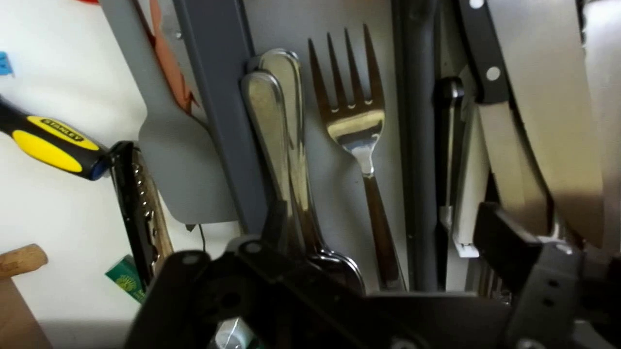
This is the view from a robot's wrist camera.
Operator: Depth-wise, the silver fork at (356, 127) or the point at (152, 289): which comes first?
Robot: The point at (152, 289).
Operator: What's the camera depth reading for the point at (340, 131) (inches)?
Robot: 9.0 inches.
Operator: Which of the point at (536, 245) or the point at (590, 115) is the shorter distance from the camera?
Robot: The point at (536, 245).
Operator: Find the real distance, not the image one, between the silver fork at (356, 127) and the point at (152, 289). Give it in inches.
Robot: 6.3 inches.
Operator: Now find how far the point at (40, 147) is from the point at (230, 112). Give it in inches.
Robot: 5.6 inches.
Operator: Quick one: depth of the point at (230, 112) (inches)?
Robot: 8.0 inches.
Operator: From the viewpoint of this shot, is the point at (40, 223) under 30 inches away? True or false?
Robot: True.
Operator: Estimate the real-world distance between the point at (536, 245) and the point at (40, 223). Give it in inches.
Robot: 14.0 inches.
